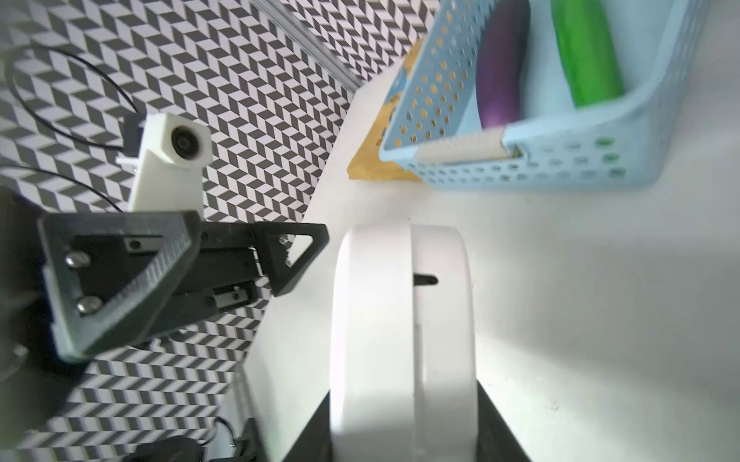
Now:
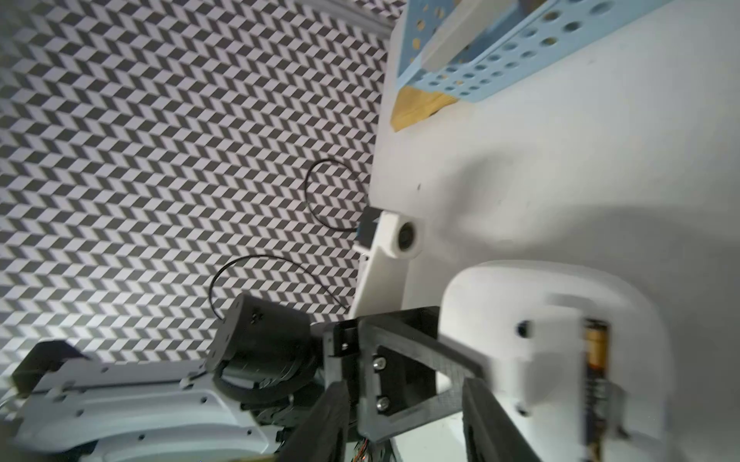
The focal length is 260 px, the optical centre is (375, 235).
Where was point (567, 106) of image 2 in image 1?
[505, 221]
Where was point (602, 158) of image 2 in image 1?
[526, 266]
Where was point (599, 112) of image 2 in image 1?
[526, 234]
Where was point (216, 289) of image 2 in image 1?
hidden
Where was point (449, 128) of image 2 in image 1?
[408, 198]
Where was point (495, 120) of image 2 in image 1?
[450, 209]
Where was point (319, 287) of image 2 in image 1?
hidden
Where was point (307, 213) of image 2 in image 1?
hidden
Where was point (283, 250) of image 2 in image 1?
hidden
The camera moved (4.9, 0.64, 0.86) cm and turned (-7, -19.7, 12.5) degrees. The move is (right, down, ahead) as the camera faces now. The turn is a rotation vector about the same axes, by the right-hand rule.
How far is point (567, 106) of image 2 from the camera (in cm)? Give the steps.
Match in image 1: (505, 221)
Lens distortion: small, but non-square pixels can throw off triangulation
Depth ≈ 14.6 cm
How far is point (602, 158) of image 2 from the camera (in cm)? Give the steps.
Match in image 1: (526, 266)
Lens distortion: small
With the camera's turn undone = (526, 266) rotated by (7, 19.7, -12.5) degrees = (684, 182)
Shift in x = 684 - 602 = 82 px
Pixels from centre = 684 - 375 = 309 px
Depth = (focal length · move right - pixels from centre · move ahead) / shift = (260 · 4.9 - 309 · 0.86) / 82 = (1274 - 265.74) / 82 = 1008.26 / 82 = 12.3 cm
